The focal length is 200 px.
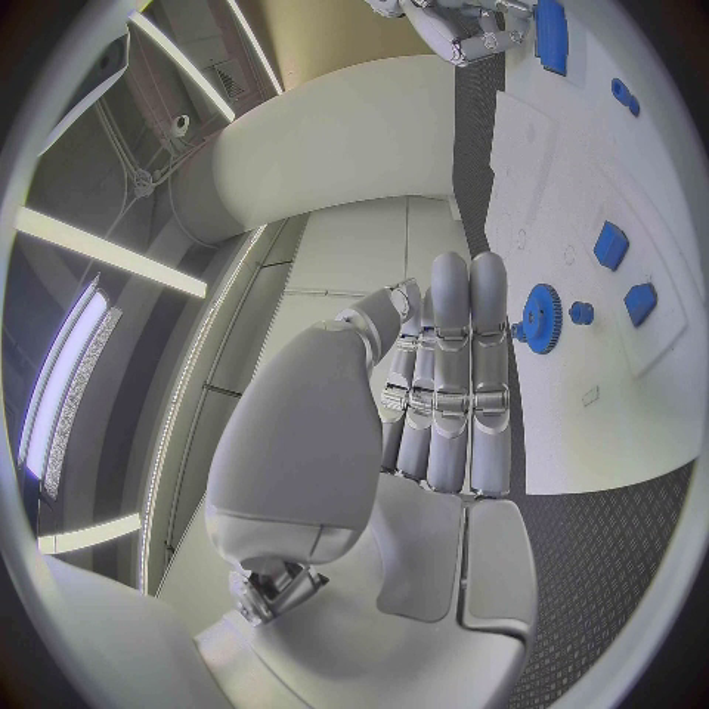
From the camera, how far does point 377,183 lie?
134.9 cm

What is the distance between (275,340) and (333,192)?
104.6 cm

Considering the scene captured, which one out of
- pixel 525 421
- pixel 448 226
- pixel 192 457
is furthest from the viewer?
pixel 448 226

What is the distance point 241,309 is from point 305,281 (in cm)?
76.9

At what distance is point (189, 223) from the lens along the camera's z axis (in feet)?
4.244

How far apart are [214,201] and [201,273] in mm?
543

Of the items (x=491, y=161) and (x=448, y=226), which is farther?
(x=448, y=226)

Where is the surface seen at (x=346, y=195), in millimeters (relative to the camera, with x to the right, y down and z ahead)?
(-98, -1051, 1444)

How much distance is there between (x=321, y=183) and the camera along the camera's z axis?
1.329 meters

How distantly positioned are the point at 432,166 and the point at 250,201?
4.757 ft

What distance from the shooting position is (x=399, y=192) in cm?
139.9

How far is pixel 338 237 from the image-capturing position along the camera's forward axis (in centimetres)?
148.6

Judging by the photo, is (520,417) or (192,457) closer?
(520,417)

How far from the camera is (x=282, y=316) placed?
4.118 feet

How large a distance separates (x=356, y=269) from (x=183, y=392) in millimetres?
1409

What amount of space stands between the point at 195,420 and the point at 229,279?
1.020 meters

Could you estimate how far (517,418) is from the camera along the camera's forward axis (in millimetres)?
229

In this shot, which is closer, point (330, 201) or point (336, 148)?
point (336, 148)

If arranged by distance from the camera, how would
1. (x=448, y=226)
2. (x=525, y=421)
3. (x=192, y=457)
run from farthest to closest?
1. (x=448, y=226)
2. (x=192, y=457)
3. (x=525, y=421)

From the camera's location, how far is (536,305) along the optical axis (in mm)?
158

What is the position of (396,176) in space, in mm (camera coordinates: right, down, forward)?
(290, -1095, 1283)

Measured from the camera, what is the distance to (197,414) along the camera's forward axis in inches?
45.75

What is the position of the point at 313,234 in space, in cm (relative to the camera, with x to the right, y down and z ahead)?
(-37.2, -82.2, 154.5)
